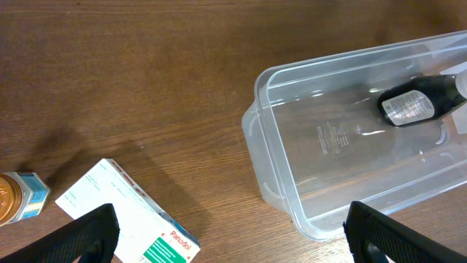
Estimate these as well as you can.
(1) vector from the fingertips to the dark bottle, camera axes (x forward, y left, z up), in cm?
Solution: (16.0, -20.0, 6.6)
